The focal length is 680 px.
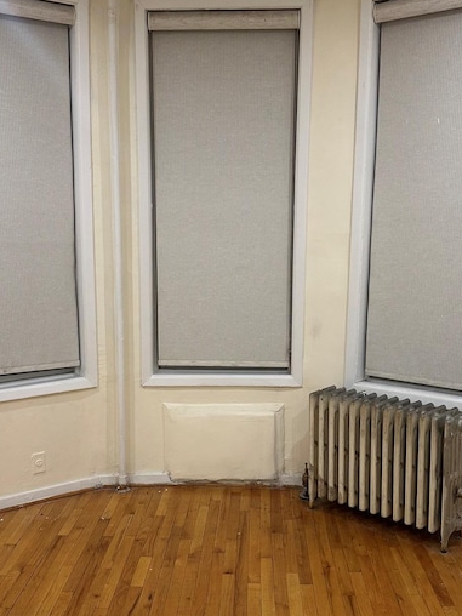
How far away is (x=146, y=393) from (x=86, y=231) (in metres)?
1.01

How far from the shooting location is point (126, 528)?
3.55 m

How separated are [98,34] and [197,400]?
84.1 inches

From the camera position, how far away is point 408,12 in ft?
11.8

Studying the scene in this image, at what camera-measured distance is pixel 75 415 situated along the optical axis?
3.97 meters

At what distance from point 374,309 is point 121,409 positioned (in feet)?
5.17

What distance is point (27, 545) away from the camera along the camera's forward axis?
3360 mm

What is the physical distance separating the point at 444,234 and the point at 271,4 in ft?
5.09

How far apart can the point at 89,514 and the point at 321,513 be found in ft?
4.23

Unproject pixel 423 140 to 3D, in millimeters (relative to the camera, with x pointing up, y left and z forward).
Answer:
(876, -1010, 3653)

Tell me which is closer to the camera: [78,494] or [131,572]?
[131,572]

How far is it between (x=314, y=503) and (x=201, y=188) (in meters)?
1.91

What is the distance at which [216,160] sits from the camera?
3961mm

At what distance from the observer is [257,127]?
393cm

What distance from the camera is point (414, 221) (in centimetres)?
371

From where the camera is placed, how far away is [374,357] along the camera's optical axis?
391 cm

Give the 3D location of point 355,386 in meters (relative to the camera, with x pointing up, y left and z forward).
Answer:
(-0.46, -0.72, 3.95)

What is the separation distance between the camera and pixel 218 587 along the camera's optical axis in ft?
9.69

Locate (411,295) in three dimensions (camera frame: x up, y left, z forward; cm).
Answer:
(7, -98, 374)
